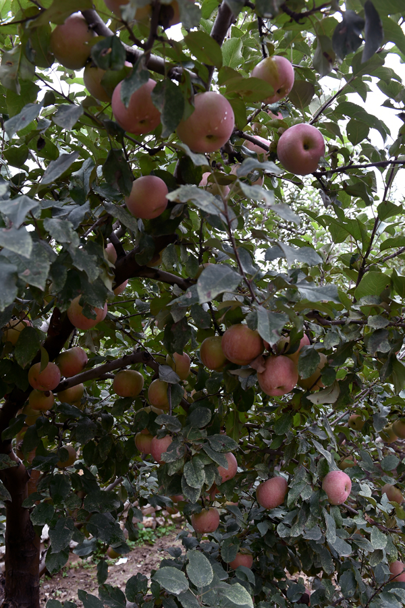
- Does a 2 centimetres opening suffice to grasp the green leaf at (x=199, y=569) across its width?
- no
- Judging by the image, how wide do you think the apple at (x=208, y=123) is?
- 8.5 centimetres
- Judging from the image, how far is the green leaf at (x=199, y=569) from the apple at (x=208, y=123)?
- 72.7 centimetres
